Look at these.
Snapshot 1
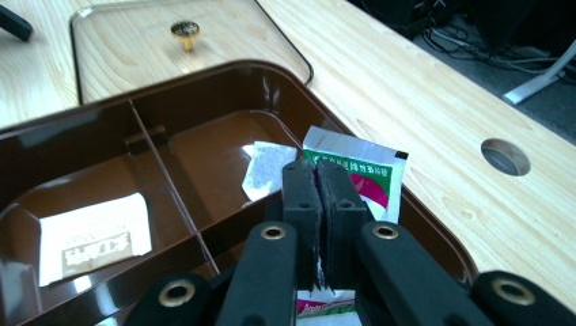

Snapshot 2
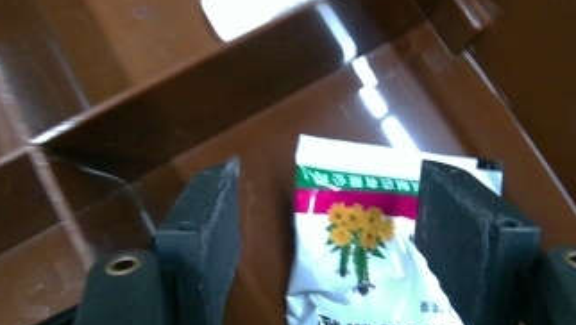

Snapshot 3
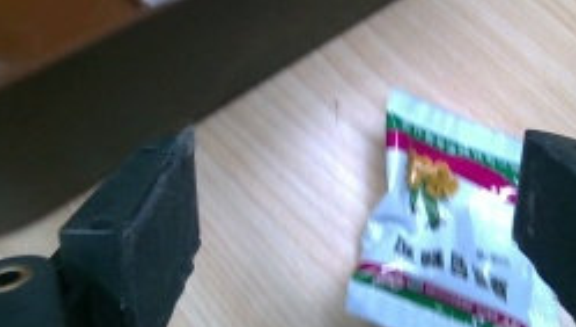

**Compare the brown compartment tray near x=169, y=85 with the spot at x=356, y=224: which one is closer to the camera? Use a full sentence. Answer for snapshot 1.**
Comparing the brown compartment tray near x=169, y=85 with the spot at x=356, y=224, the nearer to the camera is the spot at x=356, y=224.

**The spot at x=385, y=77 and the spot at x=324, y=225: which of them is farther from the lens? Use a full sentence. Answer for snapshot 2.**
From the camera's viewpoint, the farther of the spot at x=385, y=77 and the spot at x=324, y=225 is the spot at x=385, y=77.

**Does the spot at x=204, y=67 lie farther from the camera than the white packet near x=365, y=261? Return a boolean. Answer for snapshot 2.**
false

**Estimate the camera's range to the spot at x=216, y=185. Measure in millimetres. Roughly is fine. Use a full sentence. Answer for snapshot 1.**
Along the camera's viewing axis, the spot at x=216, y=185 is 251 millimeters out.

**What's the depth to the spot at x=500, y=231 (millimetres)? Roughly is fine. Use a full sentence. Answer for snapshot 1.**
The depth of the spot at x=500, y=231 is 253 millimeters.

